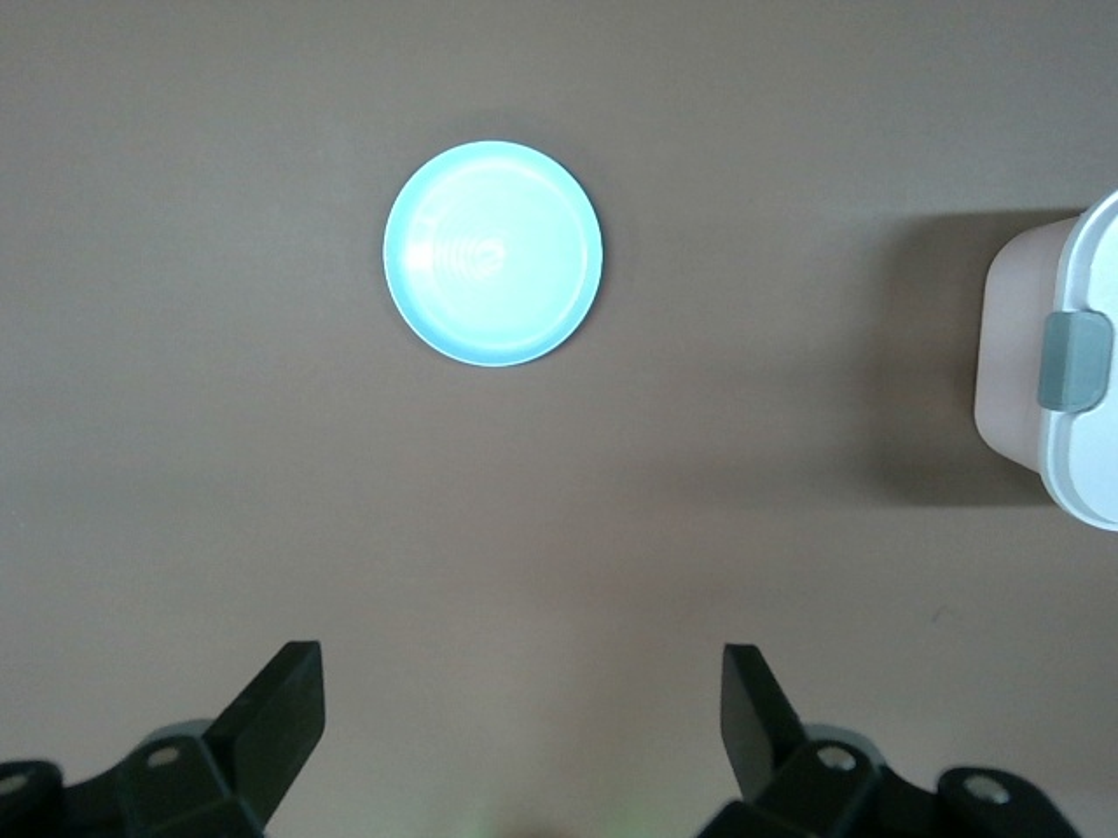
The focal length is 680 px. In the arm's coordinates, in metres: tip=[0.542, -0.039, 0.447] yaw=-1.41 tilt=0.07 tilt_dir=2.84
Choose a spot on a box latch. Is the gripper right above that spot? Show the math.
Box latch: at (1071, 360)
Going straight down, the gripper lands at: (569, 418)
Offset right in the image ≈ 0.332 m
Offset up in the image ≈ 0.056 m
Image right, in the arm's axes = (cos(yaw), sin(yaw)) = (cos(-1.41), sin(-1.41)) = (0.160, -0.987)
Image up, in the arm's axes = (-sin(yaw), cos(yaw)) = (0.987, 0.160)
Move = offset right · image right + offset up · image up = 0.332 · (0.160, -0.987) + 0.056 · (0.987, 0.160) = (0.108, -0.319) m
Goal = tip + move = (0.542, -0.039) + (0.108, -0.319) = (0.650, -0.358) m
Length of the move = √(0.108² + (-0.319)²) = 0.337 m
Lined up (within 0.02 m)? 0.337 ≥ 0.02, so no
